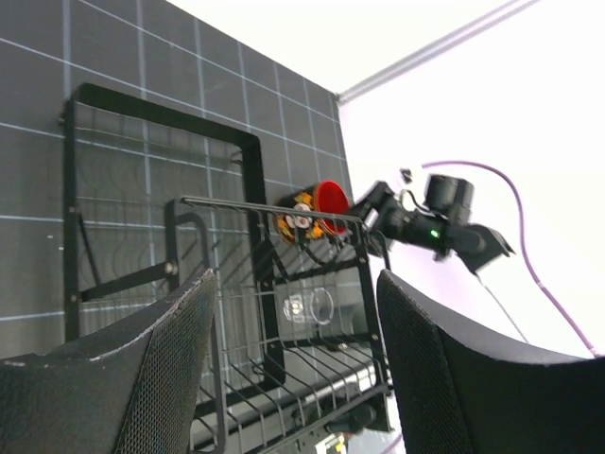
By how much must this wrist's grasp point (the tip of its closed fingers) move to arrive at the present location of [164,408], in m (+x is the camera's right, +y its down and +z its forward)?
(-0.030, 0.025, -0.060)

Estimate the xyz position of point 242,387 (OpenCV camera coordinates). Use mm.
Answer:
(-95, 246, 575)

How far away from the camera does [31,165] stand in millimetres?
425

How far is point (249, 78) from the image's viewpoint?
2.490ft

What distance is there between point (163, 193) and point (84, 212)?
0.378 ft

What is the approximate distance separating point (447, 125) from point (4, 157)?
0.846m

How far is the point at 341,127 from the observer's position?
1.015 meters

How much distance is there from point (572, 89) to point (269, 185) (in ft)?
2.071

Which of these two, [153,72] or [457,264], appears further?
[457,264]

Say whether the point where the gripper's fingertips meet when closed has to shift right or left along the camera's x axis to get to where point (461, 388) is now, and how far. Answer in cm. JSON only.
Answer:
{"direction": "right", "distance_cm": 3.3}

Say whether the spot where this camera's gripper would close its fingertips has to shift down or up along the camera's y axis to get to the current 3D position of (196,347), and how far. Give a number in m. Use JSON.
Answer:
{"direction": "down", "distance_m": 0.019}

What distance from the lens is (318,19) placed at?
76.5 cm

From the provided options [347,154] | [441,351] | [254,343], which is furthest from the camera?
[347,154]

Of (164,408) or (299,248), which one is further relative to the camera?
(299,248)

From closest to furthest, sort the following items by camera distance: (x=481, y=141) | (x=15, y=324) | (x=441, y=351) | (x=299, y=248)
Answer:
(x=441, y=351) < (x=15, y=324) < (x=299, y=248) < (x=481, y=141)

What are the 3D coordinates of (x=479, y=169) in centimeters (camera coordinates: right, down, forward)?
(39.8, -13.4, 83.2)

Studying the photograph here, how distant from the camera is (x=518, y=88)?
0.790m

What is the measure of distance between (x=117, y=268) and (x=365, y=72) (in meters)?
0.795

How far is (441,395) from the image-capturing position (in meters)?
0.078

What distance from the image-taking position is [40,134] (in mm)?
439

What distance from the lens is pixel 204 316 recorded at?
0.125m

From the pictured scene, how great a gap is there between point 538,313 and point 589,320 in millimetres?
311

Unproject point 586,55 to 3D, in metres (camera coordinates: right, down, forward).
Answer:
(0.554, -0.339, 0.718)

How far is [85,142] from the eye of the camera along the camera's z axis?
47.7 cm

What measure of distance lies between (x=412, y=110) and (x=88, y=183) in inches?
30.21

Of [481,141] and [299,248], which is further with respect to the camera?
[481,141]

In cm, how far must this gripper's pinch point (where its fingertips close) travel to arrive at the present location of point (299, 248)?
60.4
